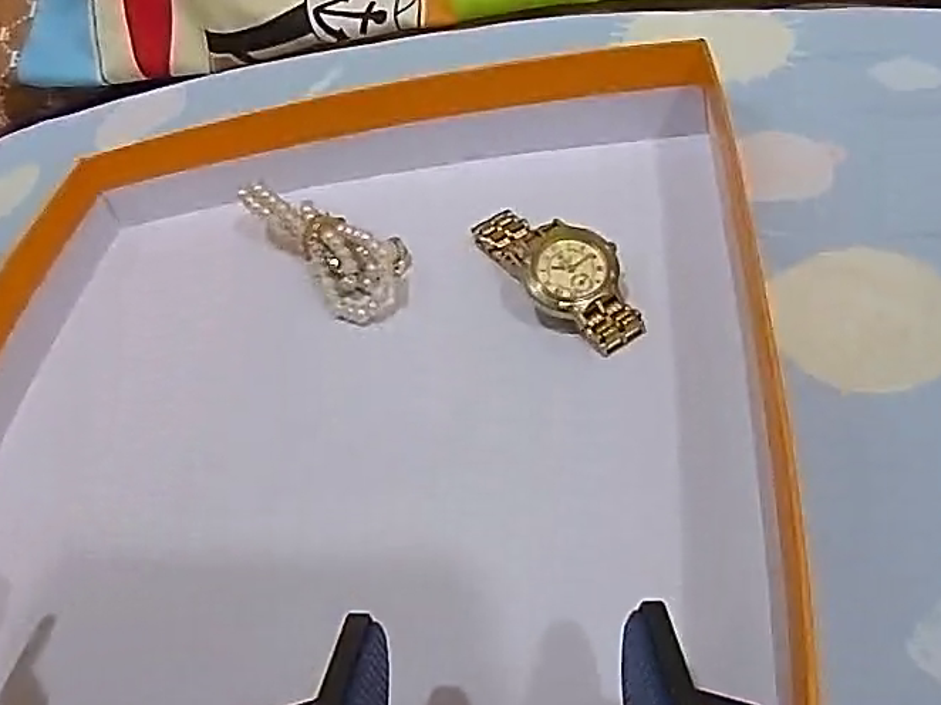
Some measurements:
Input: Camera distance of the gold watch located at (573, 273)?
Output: Depth: 200 mm.
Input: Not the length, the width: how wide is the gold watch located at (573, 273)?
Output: Something like 23 mm.
